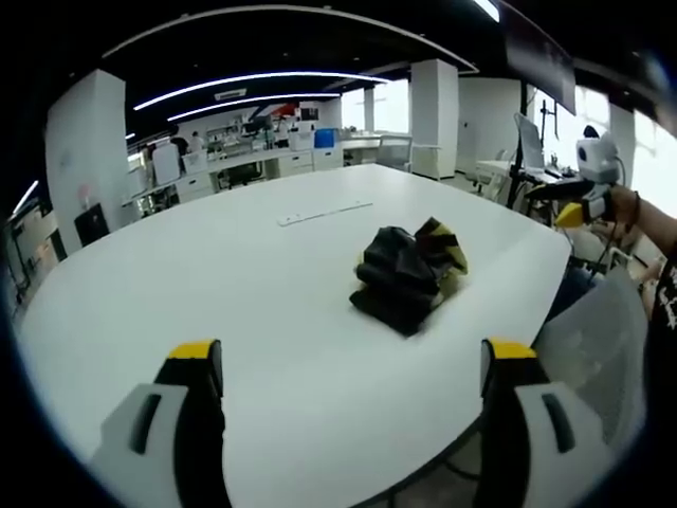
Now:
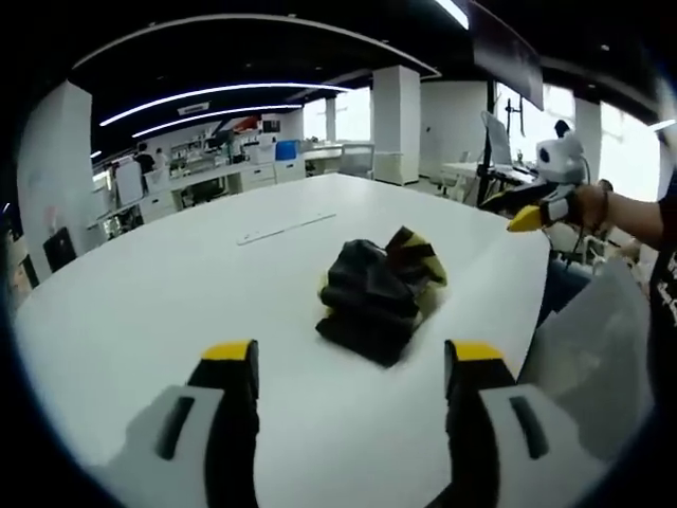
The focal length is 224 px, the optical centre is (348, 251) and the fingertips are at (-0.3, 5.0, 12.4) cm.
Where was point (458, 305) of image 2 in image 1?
[477, 292]
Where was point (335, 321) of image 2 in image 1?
[367, 294]
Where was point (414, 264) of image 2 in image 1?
[438, 250]
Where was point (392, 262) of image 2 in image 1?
[420, 248]
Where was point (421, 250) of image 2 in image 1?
[446, 239]
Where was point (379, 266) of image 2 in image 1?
[408, 250]
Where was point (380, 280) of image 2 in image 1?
[408, 262]
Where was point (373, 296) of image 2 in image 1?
[402, 276]
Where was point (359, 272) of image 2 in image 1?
[392, 254]
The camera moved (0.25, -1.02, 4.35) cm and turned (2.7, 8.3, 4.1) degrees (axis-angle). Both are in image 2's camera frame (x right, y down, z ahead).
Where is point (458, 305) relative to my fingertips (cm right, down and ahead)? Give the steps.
In image 1: (477, 292)
Lens distortion: too large to triangulate
Depth by eye ~ 30.3 cm
Right of the camera ~ 16.7 cm
Down from the camera ~ 8.2 cm
From the fingertips = (right, down, depth) - fingertips = (16.7, 8.2, 30.3) - (-0.3, 5.0, 12.4) = (17.0, 3.2, 17.9) cm
Between the fingers? no
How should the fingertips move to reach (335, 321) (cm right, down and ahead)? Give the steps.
In image 1: (367, 294)
Lens distortion: too large to triangulate
Depth by eye ~ 26.9 cm
Right of the camera ~ -1.6 cm
Down from the camera ~ 8.7 cm
From the fingertips = (right, down, depth) - fingertips = (-1.6, 8.7, 26.9) - (-0.3, 5.0, 12.4) = (-1.3, 3.7, 14.5) cm
Between the fingers? no
